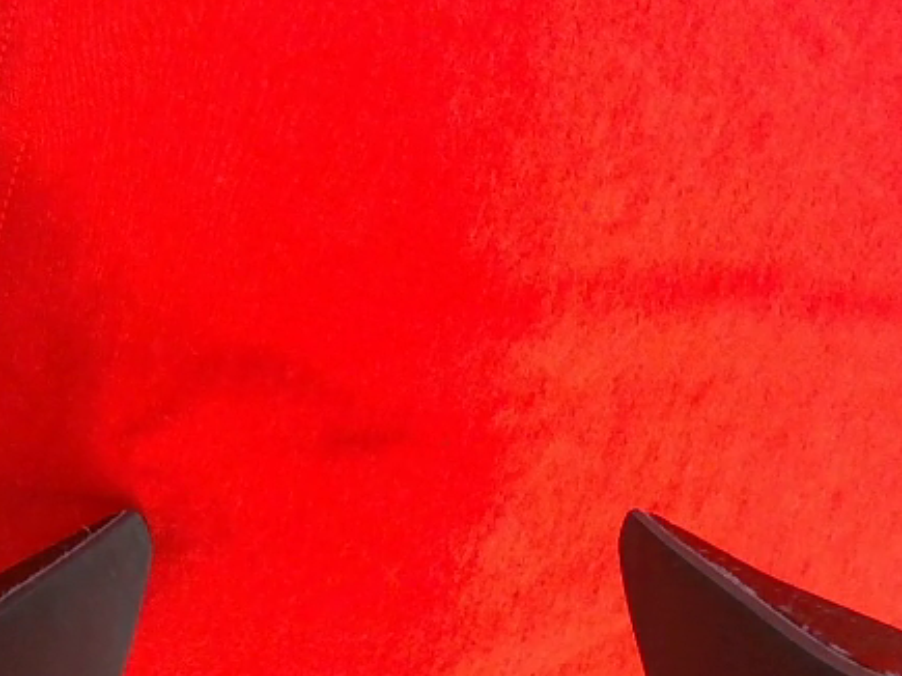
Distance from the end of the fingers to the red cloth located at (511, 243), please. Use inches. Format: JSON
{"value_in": 2.8}
